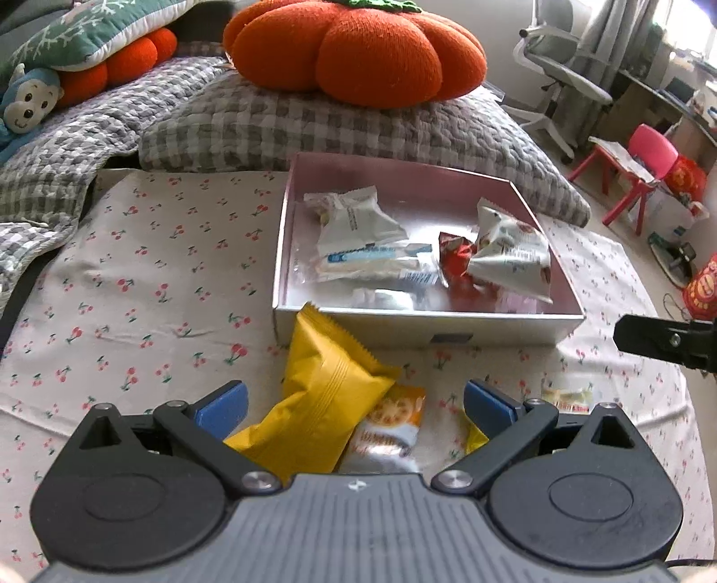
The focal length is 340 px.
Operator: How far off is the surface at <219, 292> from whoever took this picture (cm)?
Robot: 25.8 cm
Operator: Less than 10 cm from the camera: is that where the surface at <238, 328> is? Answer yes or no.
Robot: no
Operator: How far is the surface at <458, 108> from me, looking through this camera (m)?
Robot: 0.409 m
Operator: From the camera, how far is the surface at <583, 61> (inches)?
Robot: 49.8 in
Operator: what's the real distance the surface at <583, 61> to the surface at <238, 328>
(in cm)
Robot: 236.4 cm
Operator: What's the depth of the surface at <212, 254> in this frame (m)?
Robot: 0.281 m
